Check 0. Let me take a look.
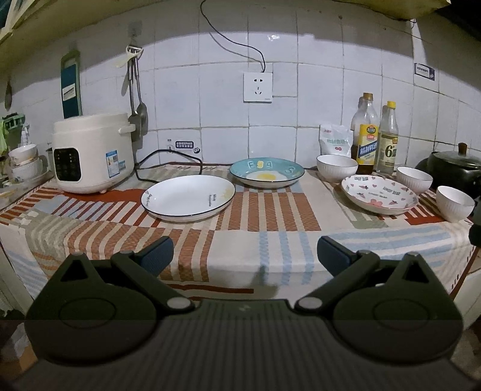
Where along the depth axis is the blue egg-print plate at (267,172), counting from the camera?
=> The distance from the camera to the blue egg-print plate at (267,172) is 649 mm.
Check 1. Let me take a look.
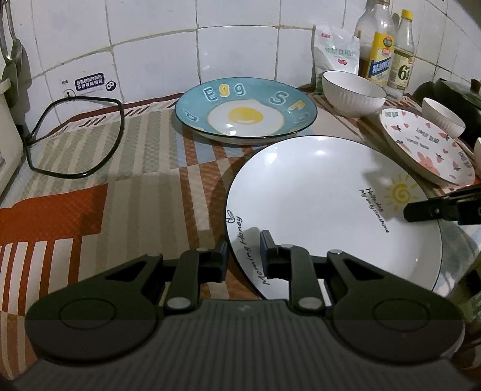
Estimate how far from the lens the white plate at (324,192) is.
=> The depth of the white plate at (324,192) is 209 mm.
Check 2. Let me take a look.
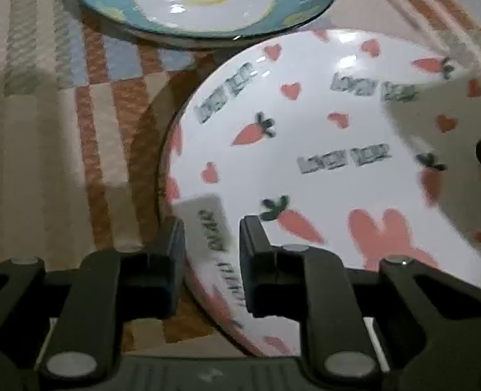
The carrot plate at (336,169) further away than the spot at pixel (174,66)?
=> no
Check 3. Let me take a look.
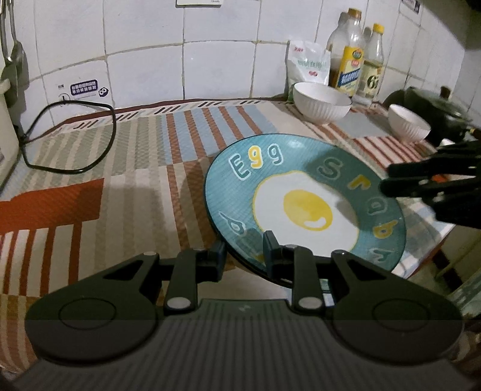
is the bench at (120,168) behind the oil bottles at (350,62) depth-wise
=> no
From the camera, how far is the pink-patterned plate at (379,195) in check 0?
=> The estimated depth of the pink-patterned plate at (379,195) in check 0 from the camera is 488 mm.
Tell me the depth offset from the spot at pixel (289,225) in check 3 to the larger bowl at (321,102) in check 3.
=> The extra depth of the larger bowl at (321,102) in check 3 over the spot at pixel (289,225) in check 3 is 145 mm.
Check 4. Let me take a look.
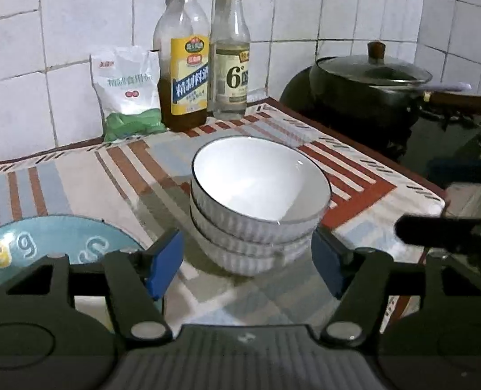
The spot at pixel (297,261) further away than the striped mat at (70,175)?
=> no
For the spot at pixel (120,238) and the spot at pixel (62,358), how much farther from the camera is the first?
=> The depth gap between the spot at pixel (62,358) and the farther spot at pixel (120,238) is 231 mm.
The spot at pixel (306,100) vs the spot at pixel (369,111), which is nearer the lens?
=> Of the spot at pixel (306,100) and the spot at pixel (369,111), the camera is closer to the spot at pixel (369,111).
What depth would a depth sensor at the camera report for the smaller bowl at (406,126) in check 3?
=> Relative to the camera, the smaller bowl at (406,126) in check 3 sits at a depth of 380 mm.
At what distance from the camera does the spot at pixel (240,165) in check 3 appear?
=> The camera depth at the spot at pixel (240,165) in check 3 is 237 mm.
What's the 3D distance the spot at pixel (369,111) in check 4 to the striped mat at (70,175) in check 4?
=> The vector from the spot at pixel (369,111) in check 4 to the striped mat at (70,175) in check 4 has a length of 521 mm.
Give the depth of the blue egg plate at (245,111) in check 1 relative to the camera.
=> The range from the camera to the blue egg plate at (245,111) in check 1 is 330 mm.
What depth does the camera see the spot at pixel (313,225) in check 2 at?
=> Measured from the camera, the spot at pixel (313,225) in check 2 is 215 mm away.
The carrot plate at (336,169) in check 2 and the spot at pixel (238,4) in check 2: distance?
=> The Euclidean distance from the carrot plate at (336,169) in check 2 to the spot at pixel (238,4) in check 2 measures 160 mm.
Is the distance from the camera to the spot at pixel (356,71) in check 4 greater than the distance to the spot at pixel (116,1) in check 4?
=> yes
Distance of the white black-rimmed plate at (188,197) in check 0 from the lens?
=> From where the picture was taken, the white black-rimmed plate at (188,197) in check 0 is about 507 mm away.
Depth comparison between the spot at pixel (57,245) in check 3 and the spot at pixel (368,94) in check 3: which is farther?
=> Of the spot at pixel (57,245) in check 3 and the spot at pixel (368,94) in check 3, the one farther from the camera is the spot at pixel (368,94) in check 3.
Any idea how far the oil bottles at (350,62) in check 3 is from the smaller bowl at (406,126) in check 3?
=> Measured point to point, the oil bottles at (350,62) in check 3 and the smaller bowl at (406,126) in check 3 are 196 mm apart.
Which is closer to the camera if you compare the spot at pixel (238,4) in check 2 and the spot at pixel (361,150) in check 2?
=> Between the spot at pixel (238,4) in check 2 and the spot at pixel (361,150) in check 2, the one closer to the camera is the spot at pixel (361,150) in check 2.
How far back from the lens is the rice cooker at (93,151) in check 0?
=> Relative to the camera, the rice cooker at (93,151) in check 0 sits at a depth of 468 mm.
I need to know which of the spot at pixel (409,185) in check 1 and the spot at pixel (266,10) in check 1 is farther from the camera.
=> Measured from the camera, the farther of the spot at pixel (409,185) in check 1 and the spot at pixel (266,10) in check 1 is the spot at pixel (266,10) in check 1.
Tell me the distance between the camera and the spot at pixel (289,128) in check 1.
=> The distance between the lens and the spot at pixel (289,128) in check 1 is 294 mm.
